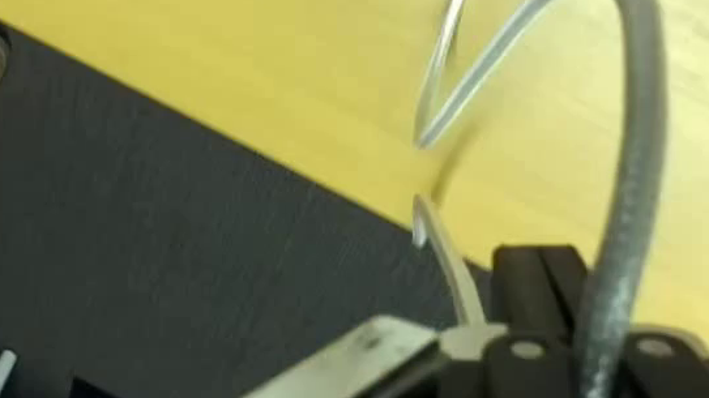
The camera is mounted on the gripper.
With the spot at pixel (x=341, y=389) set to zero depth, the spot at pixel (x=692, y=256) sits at 0.32 meters.
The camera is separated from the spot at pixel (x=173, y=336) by 1.76 meters.
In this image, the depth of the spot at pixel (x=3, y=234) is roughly 1.73 meters.
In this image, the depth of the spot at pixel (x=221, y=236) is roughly 1.57 meters.
